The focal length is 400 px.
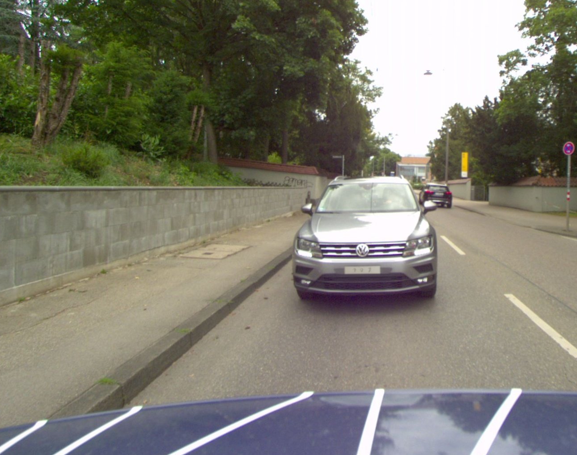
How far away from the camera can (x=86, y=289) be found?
6.25m

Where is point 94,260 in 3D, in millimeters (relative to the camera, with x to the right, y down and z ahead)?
(-2498, 406, 6356)

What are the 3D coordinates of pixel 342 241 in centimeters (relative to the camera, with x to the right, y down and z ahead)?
(68, 16, 472)

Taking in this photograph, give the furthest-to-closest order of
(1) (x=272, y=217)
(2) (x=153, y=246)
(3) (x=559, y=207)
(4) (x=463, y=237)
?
(3) (x=559, y=207) > (1) (x=272, y=217) > (4) (x=463, y=237) > (2) (x=153, y=246)

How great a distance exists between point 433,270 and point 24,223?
458cm

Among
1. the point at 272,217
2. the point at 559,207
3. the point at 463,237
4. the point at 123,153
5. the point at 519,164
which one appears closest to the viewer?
the point at 463,237

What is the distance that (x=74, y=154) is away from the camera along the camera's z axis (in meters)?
9.47

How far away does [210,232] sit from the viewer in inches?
394

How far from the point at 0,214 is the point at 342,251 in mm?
3523

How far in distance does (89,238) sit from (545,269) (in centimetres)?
741

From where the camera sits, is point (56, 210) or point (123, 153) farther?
point (123, 153)

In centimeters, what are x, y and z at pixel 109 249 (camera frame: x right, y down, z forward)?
(-244, 27, 666)

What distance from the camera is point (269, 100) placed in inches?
740

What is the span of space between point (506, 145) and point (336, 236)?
22.5 metres

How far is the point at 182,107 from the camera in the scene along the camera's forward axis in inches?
520

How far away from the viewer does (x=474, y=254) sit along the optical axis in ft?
27.6

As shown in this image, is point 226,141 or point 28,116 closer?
point 28,116

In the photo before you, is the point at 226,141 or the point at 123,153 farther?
the point at 226,141

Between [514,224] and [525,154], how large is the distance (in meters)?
7.59

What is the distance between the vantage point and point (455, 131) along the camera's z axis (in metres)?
56.5

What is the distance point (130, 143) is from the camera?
11416 millimetres

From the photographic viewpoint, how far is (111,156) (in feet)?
34.1

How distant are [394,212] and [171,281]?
11.8ft
